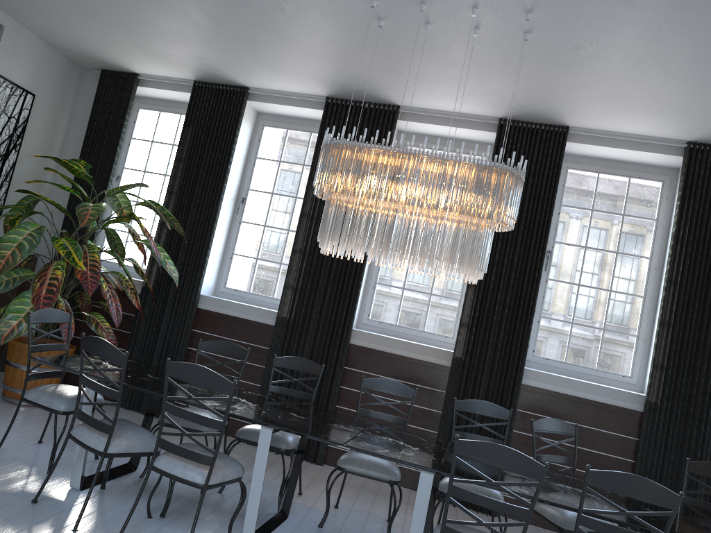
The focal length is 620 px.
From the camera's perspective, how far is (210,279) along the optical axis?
6.19m

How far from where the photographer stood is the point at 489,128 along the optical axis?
218 inches

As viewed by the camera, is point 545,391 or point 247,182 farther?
point 247,182

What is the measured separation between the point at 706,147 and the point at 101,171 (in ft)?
18.6

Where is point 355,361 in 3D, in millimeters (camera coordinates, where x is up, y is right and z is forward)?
(-1068, 3, 5502)

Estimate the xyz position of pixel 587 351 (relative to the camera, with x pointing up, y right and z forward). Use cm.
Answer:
(-96, 203, 539)

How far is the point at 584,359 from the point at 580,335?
0.21 meters

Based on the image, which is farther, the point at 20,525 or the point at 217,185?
the point at 217,185

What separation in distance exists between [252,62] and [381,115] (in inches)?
49.3

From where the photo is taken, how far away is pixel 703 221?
493 centimetres

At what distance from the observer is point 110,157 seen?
6.39 m

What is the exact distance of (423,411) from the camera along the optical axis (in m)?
5.29

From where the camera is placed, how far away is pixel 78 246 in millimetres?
5010

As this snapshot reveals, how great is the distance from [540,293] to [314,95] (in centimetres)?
281

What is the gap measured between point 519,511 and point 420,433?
265 cm

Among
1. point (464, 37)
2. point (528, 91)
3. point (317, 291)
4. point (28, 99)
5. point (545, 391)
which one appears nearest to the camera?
point (464, 37)

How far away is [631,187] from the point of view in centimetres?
552

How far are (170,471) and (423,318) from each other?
3132 millimetres

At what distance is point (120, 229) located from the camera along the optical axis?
6.72 metres

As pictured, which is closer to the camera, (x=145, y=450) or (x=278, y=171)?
(x=145, y=450)

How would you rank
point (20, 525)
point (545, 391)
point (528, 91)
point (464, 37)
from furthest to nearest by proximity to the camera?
point (545, 391) → point (528, 91) → point (464, 37) → point (20, 525)

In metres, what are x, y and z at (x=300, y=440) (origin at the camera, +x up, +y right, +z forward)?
(-1.29, -0.35, 4.00)

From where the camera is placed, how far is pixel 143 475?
13.4 ft
